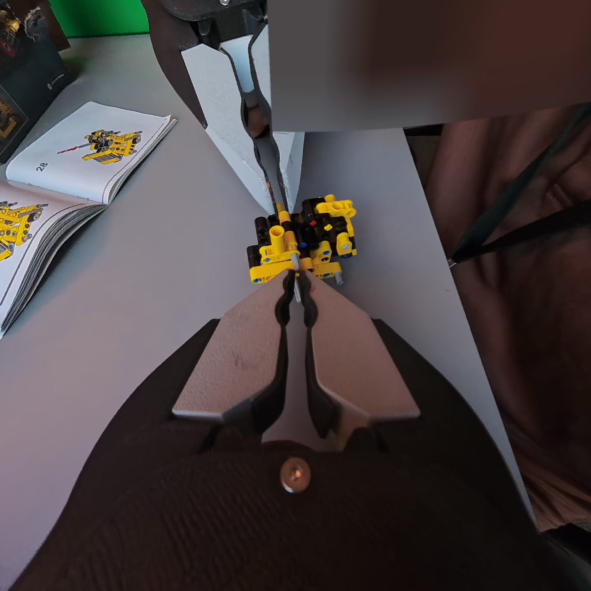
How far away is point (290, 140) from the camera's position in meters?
0.151

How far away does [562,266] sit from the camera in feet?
0.533

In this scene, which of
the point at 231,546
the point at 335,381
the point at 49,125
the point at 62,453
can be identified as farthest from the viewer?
the point at 49,125

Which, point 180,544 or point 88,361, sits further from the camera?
point 88,361

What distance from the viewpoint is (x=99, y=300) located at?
0.594ft

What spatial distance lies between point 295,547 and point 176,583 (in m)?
0.018

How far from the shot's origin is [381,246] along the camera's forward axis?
0.200 meters

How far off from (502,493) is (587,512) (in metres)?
0.315

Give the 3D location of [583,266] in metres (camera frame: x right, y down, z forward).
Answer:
(0.174, -0.017, 0.153)

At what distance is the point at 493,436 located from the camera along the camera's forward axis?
5.70 inches

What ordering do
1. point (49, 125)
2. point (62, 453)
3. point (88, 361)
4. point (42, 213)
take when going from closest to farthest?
point (62, 453) → point (88, 361) → point (42, 213) → point (49, 125)

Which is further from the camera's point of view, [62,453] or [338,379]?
[62,453]

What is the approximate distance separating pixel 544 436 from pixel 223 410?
0.239 m

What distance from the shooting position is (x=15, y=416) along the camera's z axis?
5.92 inches

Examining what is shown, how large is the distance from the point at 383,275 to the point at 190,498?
0.173m

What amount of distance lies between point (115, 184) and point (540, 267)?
332 mm

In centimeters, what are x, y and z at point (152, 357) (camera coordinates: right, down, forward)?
(-9.0, 3.9, 16.4)

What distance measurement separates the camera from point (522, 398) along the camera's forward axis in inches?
7.23

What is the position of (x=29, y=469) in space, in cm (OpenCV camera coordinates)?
(-14.1, 9.3, 13.9)

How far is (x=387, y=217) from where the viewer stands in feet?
0.697

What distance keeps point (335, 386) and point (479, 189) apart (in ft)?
0.828

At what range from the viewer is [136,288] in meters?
0.185
